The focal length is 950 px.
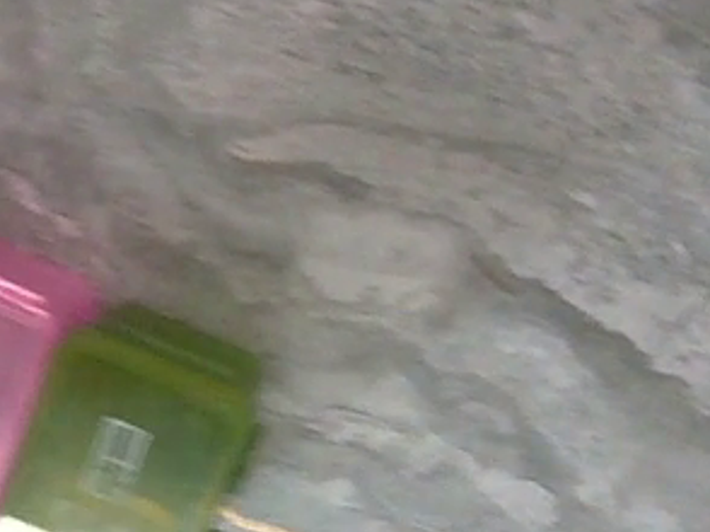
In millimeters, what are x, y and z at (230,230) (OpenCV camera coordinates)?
(-19, -5, 144)

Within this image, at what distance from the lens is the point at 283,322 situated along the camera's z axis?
0.479ft

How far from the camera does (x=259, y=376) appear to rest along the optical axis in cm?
14.6

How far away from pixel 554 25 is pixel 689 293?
0.043 metres

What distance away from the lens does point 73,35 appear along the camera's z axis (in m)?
0.139

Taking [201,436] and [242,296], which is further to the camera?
[242,296]

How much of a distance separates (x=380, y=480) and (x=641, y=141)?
0.210 ft

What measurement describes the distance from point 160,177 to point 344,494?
57 millimetres

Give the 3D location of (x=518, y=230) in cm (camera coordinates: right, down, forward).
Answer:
(2.4, -0.5, 14.1)

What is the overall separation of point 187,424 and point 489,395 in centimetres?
4.7

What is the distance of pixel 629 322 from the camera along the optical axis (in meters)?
0.143

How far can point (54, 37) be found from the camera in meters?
0.139

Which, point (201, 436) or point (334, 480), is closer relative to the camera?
point (201, 436)

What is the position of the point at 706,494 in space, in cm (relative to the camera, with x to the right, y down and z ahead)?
(5.1, 3.3, 14.7)

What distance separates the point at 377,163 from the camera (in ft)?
0.460

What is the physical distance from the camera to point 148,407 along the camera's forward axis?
12.4 cm

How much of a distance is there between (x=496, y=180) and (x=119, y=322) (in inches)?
2.28

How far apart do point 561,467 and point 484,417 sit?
0.014 m

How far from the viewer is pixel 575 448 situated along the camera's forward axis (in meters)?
0.147

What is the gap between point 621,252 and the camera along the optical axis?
141mm
